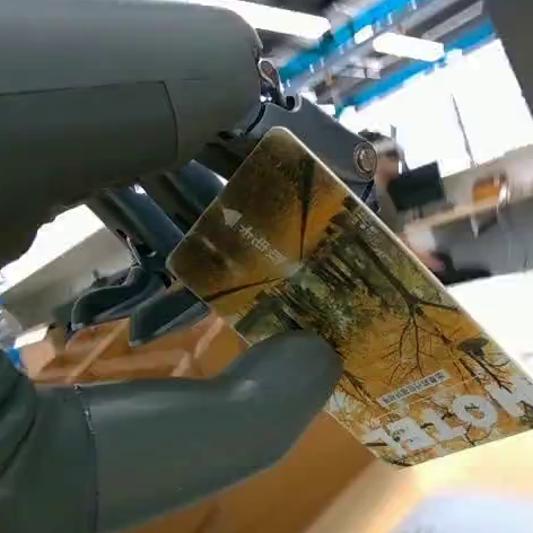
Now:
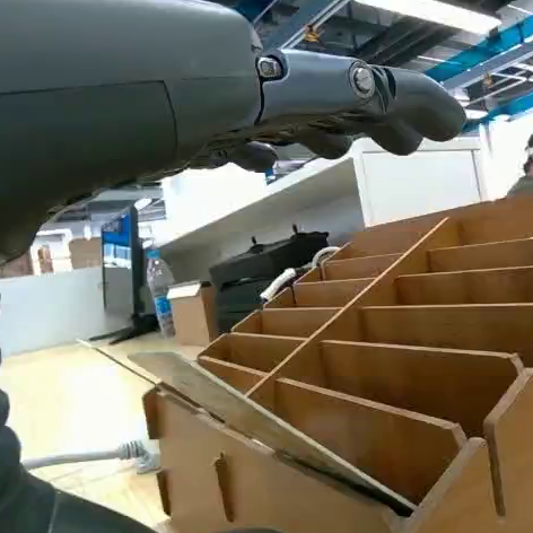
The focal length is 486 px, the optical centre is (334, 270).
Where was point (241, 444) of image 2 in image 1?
hidden
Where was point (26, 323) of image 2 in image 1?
out of view
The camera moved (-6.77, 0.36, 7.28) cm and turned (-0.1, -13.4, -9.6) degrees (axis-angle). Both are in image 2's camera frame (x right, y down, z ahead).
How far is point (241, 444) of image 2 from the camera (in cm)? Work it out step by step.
Same point in image 1: hidden, so can't triangulate
Depth by eye ~ 15.9 cm
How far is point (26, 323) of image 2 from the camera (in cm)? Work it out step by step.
Same point in image 1: out of view, so can't triangulate
Depth by eye ~ 140.3 cm
